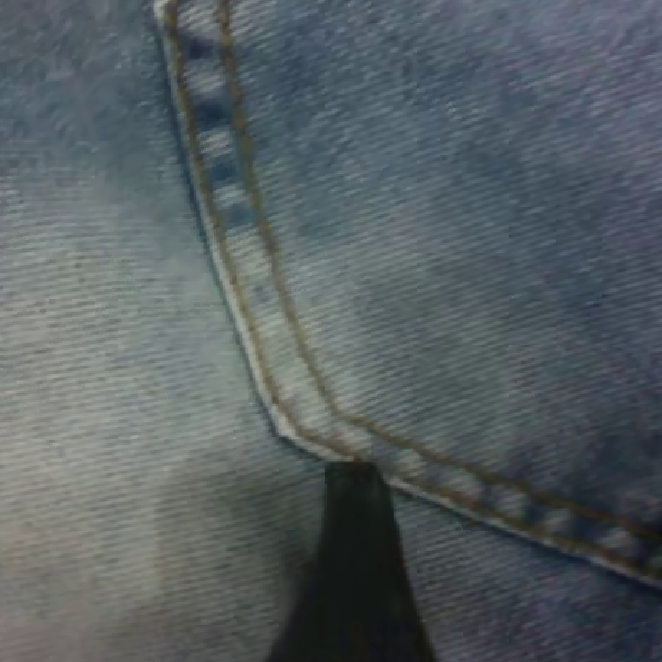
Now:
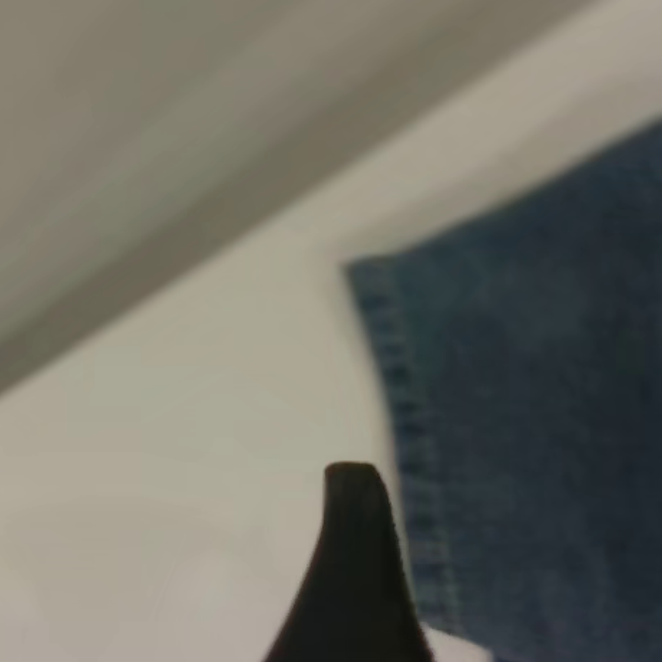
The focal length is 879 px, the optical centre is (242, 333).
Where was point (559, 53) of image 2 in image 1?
out of view
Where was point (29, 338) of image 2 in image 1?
out of view
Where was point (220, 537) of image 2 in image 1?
out of view
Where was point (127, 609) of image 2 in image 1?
out of view
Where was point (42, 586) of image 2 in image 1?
out of view
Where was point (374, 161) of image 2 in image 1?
out of view
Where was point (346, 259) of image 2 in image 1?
out of view
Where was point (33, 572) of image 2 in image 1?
out of view
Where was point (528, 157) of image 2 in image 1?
out of view
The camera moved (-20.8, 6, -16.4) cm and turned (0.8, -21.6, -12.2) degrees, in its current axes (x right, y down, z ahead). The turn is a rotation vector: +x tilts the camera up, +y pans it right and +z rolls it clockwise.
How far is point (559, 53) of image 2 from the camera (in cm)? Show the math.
Same point in image 1: out of view, so can't triangulate
Depth ≈ 35.2 cm
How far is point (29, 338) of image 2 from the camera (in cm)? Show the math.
Same point in image 1: out of view, so can't triangulate
Depth ≈ 46.0 cm
